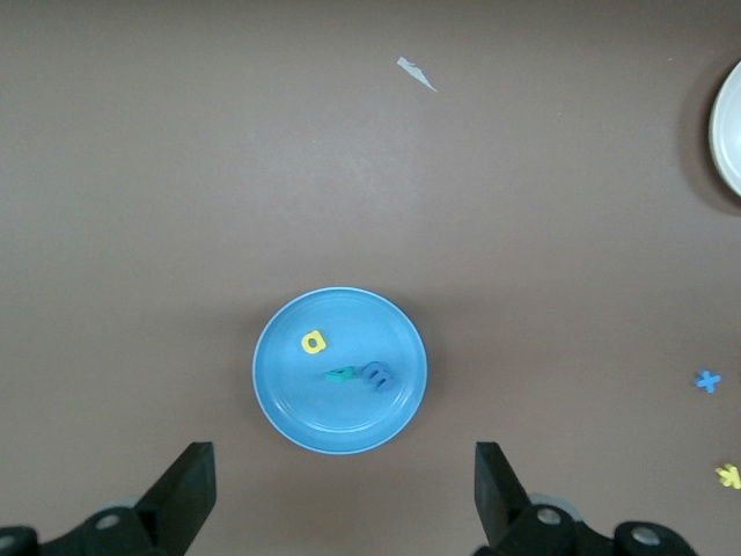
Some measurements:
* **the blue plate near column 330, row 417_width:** 7.8 inches
